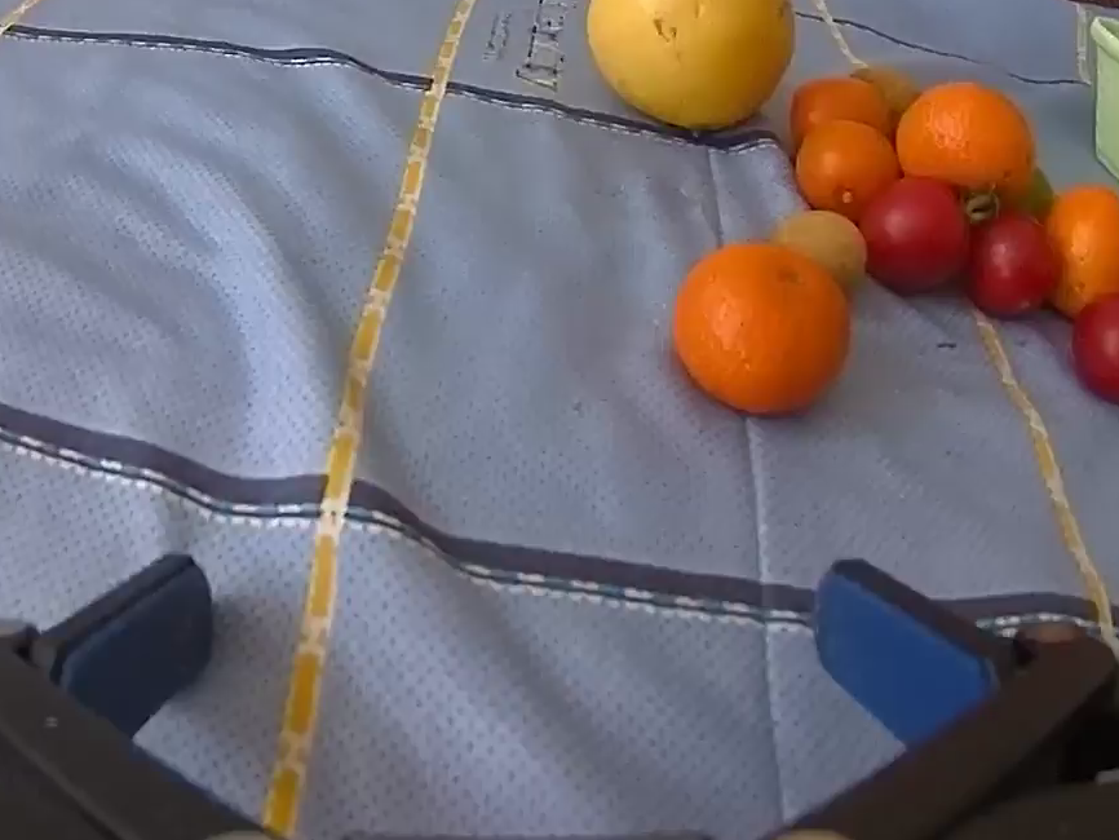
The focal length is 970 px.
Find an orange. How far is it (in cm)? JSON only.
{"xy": [763, 330], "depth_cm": 18.8}
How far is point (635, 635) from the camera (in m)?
0.156
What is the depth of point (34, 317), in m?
0.185
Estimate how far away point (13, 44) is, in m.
0.271
